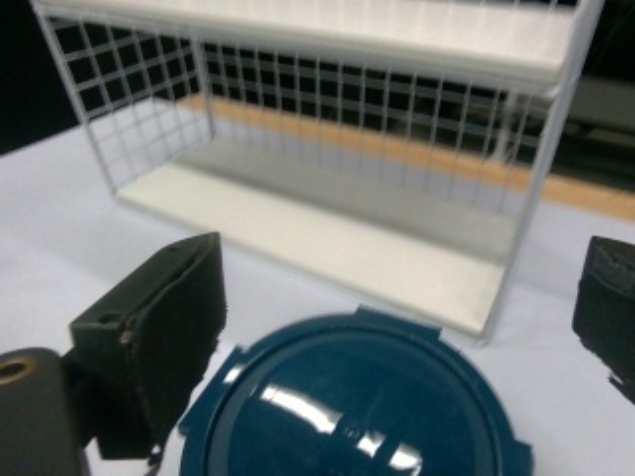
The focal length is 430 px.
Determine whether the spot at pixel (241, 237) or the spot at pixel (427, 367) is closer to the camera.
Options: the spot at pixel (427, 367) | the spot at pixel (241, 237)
the spot at pixel (427, 367)
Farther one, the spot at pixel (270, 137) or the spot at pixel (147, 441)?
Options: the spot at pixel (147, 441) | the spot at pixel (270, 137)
the spot at pixel (270, 137)
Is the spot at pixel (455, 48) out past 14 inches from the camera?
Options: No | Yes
No
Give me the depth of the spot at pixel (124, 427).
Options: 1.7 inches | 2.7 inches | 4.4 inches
2.7 inches
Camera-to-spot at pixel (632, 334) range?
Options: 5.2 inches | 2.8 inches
2.8 inches
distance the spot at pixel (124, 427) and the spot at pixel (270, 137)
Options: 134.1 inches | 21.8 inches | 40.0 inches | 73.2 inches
21.8 inches
